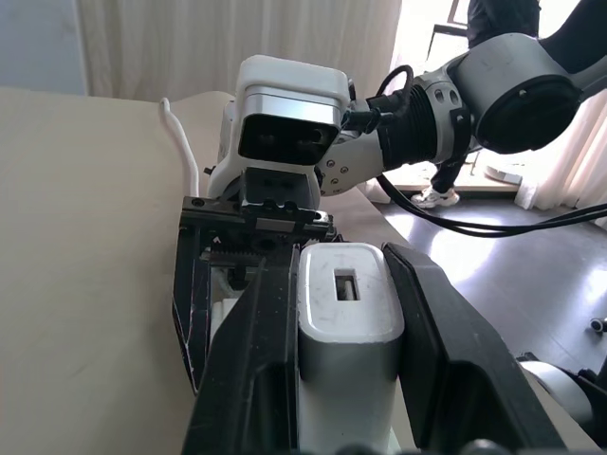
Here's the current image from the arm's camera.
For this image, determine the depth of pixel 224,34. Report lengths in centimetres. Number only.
118.8
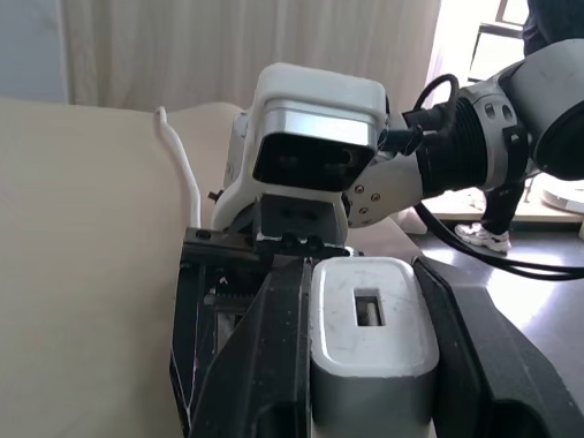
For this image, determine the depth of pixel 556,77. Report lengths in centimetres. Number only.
26.8
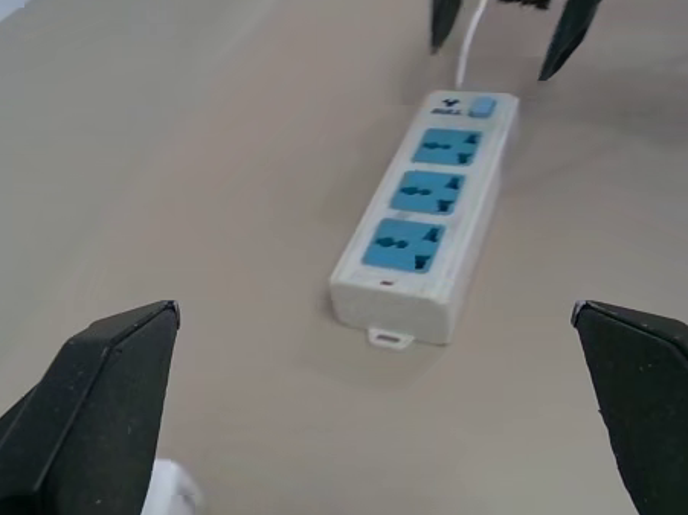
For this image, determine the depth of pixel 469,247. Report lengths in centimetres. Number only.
29.8
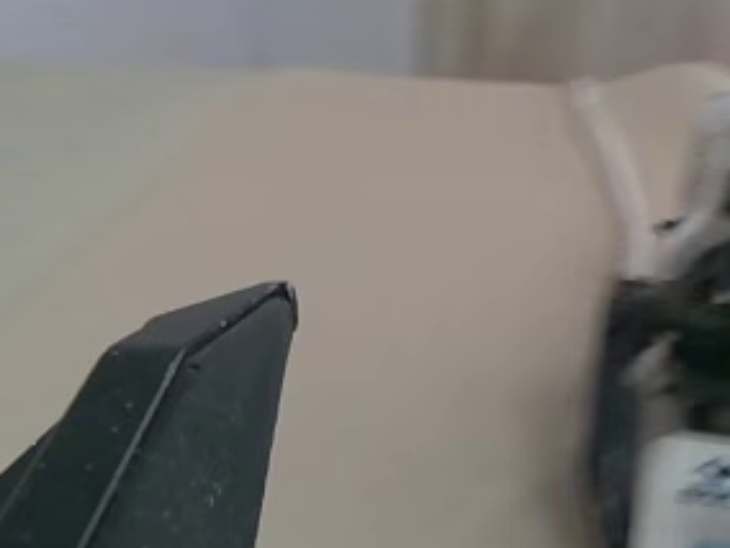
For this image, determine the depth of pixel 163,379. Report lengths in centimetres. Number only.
7.8
